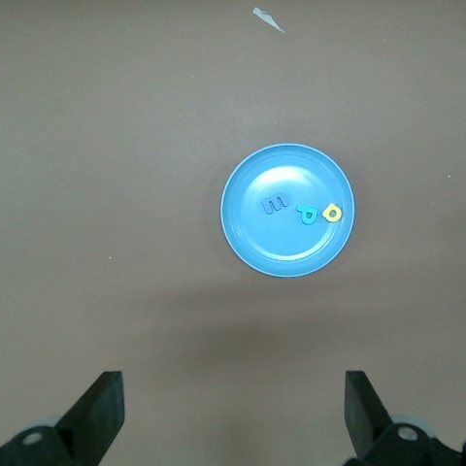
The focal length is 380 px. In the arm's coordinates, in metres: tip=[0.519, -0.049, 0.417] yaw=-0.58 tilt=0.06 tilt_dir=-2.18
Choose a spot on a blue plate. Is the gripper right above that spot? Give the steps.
Blue plate: at (287, 208)
Spot straight below the gripper: (253, 239)
Offset right in the image ≈ 0.054 m
Offset up in the image ≈ 0.046 m
Image right, in the arm's axes = (cos(yaw), sin(yaw)) = (cos(-0.58), sin(-0.58)) = (0.836, -0.548)
Image up, in the arm's axes = (-sin(yaw), cos(yaw)) = (0.548, 0.836)
Move = offset right × image right + offset up × image up = 0.054 × (0.836, -0.548) + 0.046 × (0.548, 0.836) = (0.070, 0.009) m
Goal = tip + move = (0.519, -0.049) + (0.070, 0.009) = (0.589, -0.040) m
Length of the move = √(0.070² + 0.009²) = 0.071 m
Lined up (within 0.02 m)? 0.071 ≥ 0.02, so no
